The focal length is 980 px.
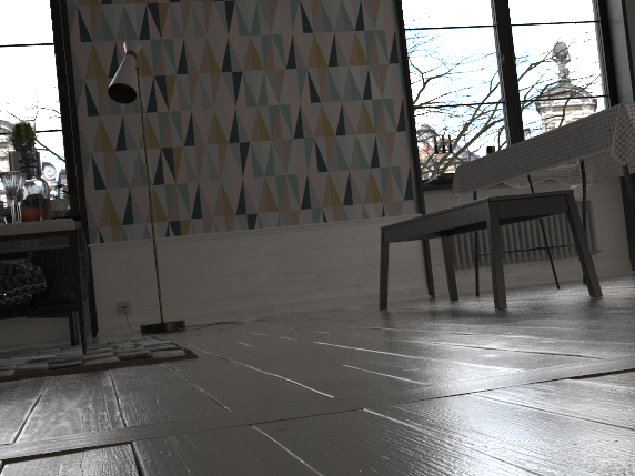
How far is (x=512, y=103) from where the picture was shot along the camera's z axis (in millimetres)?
7384

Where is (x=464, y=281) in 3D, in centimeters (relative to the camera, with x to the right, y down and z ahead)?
(110, 32, 729)

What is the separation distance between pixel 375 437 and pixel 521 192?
21.4 feet

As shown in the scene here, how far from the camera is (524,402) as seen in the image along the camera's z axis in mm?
1242

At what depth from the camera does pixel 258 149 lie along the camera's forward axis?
672 cm

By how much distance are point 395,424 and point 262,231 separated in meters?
5.50

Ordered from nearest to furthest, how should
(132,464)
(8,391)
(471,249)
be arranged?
(132,464), (8,391), (471,249)

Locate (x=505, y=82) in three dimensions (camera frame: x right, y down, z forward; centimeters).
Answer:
(142, -117, 738)

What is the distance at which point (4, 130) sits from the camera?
36.2 m

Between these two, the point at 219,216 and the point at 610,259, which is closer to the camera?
the point at 219,216

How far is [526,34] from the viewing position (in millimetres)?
41262

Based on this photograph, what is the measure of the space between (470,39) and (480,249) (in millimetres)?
34834

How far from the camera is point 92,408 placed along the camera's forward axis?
178 cm

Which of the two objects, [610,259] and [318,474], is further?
[610,259]

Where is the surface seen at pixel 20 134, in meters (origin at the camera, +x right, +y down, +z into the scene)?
(-1.91, -0.66, 6.36)

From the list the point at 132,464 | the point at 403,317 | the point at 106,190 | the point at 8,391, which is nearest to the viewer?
the point at 132,464

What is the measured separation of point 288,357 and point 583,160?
3.81 m

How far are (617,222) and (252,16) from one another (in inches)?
127

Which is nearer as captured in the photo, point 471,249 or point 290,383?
point 290,383

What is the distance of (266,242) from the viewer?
263 inches

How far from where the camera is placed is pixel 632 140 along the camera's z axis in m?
3.94

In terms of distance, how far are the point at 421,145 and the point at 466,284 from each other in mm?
32977

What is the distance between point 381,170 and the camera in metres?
6.91
